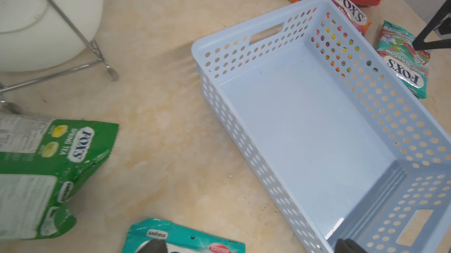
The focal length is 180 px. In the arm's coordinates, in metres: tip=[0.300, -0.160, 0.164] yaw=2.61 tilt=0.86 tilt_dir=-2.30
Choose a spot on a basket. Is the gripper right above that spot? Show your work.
Basket: pixel (363, 173)
Spot straight below the gripper: (220, 228)
Gap right in the image ≈ 0.233 m
Gap up in the image ≈ 0.075 m
Image right, in the arm's axes = (cos(yaw), sin(yaw)) = (cos(2.61), sin(2.61)) = (-0.862, 0.507)
Image up, in the arm's axes = (-sin(yaw), cos(yaw)) = (-0.507, -0.862)
Move = gap right × image right + gap up × image up = 0.233 × (-0.862, 0.507) + 0.075 × (-0.507, -0.862) = (-0.239, 0.053) m
Goal = tip + move = (0.300, -0.160) + (-0.239, 0.053) = (0.061, -0.107) m
Distance to move = √((-0.239)² + 0.053²) = 0.245 m
Lined up (within 0.02 m)? 0.245 ≥ 0.02, so no
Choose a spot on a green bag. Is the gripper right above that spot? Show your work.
Green bag: pixel (40, 156)
Spot straight below the gripper: (220, 228)
Gap right in the image ≈ -0.198 m
Gap up in the image ≈ 0.071 m
Image right, in the arm's axes = (cos(yaw), sin(yaw)) = (cos(2.61), sin(2.61)) = (-0.862, 0.507)
Image up, in the arm's axes = (-sin(yaw), cos(yaw)) = (-0.507, -0.862)
Move = gap right × image right + gap up × image up = -0.198 × (-0.862, 0.507) + 0.071 × (-0.507, -0.862) = (0.135, -0.162) m
Goal = tip + move = (0.300, -0.160) + (0.135, -0.162) = (0.435, -0.322) m
Distance to move = √(0.135² + (-0.162)²) = 0.211 m
Lined up (within 0.02 m)? 0.211 ≥ 0.02, so no
